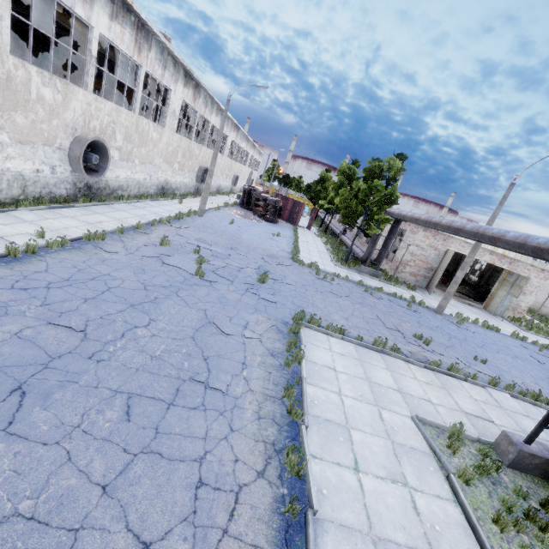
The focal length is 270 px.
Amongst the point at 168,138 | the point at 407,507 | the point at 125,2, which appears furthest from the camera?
the point at 168,138

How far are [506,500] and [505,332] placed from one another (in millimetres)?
18245

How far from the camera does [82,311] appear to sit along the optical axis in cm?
670

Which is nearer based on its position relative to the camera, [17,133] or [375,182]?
[17,133]

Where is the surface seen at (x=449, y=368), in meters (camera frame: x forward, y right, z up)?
(10.28, 6.57, -3.52)

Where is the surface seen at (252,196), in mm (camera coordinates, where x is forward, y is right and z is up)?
(34625, -2759, 9901)

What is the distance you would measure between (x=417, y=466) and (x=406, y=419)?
138 centimetres

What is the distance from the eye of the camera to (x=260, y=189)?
33.8 meters

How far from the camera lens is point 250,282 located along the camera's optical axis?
12.0m

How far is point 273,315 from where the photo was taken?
991cm

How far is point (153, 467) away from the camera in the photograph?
4.02 meters

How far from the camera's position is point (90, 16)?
12000 mm

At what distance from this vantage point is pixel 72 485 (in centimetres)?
353

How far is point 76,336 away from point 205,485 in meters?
4.12

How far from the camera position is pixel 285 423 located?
18.3 ft

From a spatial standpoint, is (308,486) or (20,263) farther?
(20,263)

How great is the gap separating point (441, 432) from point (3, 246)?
43.7 ft

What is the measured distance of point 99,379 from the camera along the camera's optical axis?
5.09 meters

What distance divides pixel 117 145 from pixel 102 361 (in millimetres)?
15599

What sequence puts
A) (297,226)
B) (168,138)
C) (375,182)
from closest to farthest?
(375,182) → (168,138) → (297,226)

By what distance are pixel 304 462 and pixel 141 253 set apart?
9760mm

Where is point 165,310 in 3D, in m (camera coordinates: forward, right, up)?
(7.90, -3.15, -1.05)

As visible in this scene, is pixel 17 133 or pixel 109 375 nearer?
pixel 109 375
